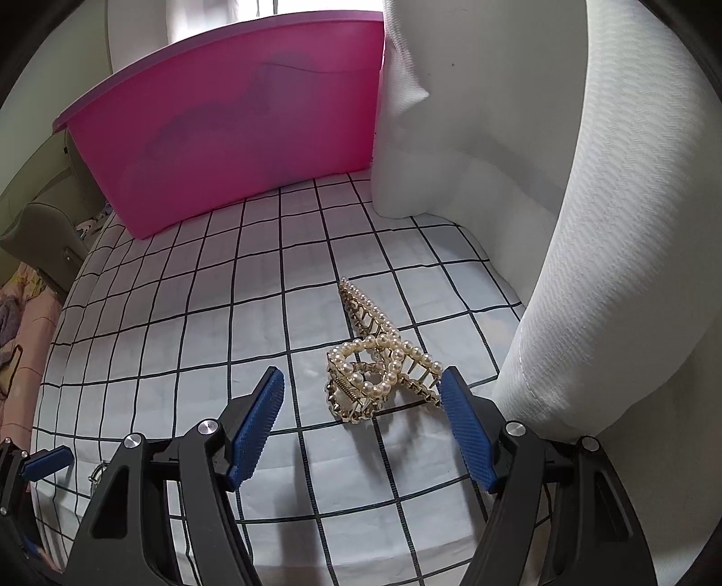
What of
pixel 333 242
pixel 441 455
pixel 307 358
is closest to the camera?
pixel 441 455

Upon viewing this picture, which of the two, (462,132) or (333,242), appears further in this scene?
(333,242)

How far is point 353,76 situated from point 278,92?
0.229 ft

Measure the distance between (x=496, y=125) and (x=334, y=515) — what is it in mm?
258

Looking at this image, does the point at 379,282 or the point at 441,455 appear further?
the point at 379,282

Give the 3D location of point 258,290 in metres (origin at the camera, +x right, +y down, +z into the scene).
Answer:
(-0.074, -0.012, 0.187)

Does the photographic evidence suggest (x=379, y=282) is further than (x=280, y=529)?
Yes

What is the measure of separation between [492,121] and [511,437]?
0.649ft

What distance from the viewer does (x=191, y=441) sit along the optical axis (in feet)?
0.21

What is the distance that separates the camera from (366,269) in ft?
0.65

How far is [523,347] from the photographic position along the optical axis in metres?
0.08

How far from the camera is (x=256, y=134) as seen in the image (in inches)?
8.05

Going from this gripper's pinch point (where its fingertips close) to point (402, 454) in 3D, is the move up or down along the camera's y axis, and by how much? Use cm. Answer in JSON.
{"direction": "down", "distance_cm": 3.6}

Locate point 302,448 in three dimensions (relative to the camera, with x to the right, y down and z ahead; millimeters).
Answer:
(-30, 71, 125)

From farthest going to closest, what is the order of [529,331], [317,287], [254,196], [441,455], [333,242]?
[254,196] > [333,242] > [317,287] > [441,455] > [529,331]

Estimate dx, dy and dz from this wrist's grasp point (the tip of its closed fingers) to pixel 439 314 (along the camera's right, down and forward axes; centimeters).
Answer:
(4.8, -3.2, 4.4)

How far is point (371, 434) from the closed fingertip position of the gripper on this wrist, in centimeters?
2.8

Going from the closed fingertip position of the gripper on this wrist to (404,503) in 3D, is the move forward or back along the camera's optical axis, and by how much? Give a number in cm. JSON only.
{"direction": "back", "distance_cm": 2.2}

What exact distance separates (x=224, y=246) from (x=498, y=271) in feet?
0.76

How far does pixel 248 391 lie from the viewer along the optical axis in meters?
0.14

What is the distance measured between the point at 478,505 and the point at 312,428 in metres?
0.10

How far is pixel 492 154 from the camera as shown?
166 millimetres

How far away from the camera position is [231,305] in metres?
0.18

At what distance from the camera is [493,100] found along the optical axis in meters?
0.14

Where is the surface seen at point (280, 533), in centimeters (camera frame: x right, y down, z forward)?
(-4.0, 11.0, 9.7)

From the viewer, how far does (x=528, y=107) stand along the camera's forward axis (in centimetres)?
11.6

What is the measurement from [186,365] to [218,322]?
38mm
